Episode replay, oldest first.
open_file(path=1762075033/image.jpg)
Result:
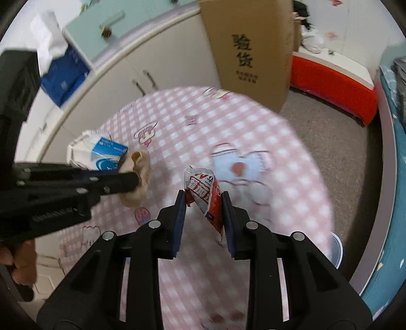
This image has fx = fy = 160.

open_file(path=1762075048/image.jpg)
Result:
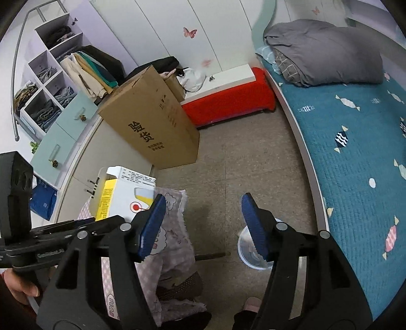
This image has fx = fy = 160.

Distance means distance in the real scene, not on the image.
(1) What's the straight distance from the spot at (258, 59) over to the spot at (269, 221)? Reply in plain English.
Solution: 155.1 cm or so.
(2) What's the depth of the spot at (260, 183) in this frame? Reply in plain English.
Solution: It's about 101.8 cm away.
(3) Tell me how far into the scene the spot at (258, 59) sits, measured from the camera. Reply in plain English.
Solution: 120.6 cm, roughly.
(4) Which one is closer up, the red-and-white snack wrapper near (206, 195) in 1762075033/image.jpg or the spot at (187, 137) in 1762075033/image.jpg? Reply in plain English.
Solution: The red-and-white snack wrapper near (206, 195) in 1762075033/image.jpg is nearer the lens.
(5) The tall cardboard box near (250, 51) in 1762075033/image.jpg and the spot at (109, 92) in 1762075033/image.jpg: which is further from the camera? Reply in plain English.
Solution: The tall cardboard box near (250, 51) in 1762075033/image.jpg is the more distant one.
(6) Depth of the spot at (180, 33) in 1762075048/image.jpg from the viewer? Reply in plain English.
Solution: I'd say 107.3 cm.
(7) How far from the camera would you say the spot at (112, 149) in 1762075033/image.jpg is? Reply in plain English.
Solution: Approximately 25.0 cm.
